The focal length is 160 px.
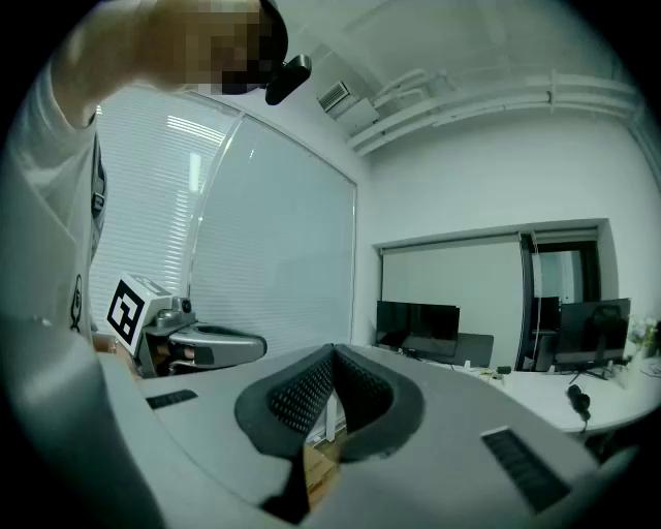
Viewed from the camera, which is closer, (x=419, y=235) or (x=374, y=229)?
(x=419, y=235)

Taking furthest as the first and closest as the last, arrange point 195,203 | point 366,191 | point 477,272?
point 366,191, point 477,272, point 195,203

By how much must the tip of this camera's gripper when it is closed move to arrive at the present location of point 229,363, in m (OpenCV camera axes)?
(-0.085, 0.033, 0.004)

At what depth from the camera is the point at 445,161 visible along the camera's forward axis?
47.79 inches

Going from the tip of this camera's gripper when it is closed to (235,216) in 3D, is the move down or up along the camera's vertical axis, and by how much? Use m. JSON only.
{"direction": "up", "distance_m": 0.348}

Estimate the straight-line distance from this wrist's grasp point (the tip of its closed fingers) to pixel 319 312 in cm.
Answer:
114.8

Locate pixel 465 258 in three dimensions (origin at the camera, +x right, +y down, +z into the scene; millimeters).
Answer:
(1173, -64, 1152)

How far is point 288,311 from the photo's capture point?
1.026 metres

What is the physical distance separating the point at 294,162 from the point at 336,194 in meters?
0.479

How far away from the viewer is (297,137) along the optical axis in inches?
43.72

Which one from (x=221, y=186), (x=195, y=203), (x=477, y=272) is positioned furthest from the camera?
(x=477, y=272)

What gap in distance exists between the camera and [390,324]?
124.3cm

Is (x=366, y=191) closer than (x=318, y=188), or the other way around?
(x=318, y=188)

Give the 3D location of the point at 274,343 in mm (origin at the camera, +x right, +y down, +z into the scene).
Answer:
(-390, 510, 931)

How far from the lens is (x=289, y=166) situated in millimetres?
1081

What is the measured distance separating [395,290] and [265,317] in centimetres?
128.4

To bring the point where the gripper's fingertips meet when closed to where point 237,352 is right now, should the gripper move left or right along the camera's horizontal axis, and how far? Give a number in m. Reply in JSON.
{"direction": "left", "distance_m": 0.079}

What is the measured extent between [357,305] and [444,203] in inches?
50.38

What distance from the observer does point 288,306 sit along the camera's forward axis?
102.9cm

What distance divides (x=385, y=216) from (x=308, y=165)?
962 mm

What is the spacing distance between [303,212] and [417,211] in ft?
3.607

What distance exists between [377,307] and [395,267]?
53.7 centimetres

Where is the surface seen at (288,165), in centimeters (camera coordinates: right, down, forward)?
(-35.0, -78.2, 107.5)

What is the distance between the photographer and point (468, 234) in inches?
43.26

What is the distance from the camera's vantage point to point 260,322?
888 millimetres

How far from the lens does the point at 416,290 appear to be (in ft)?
4.716
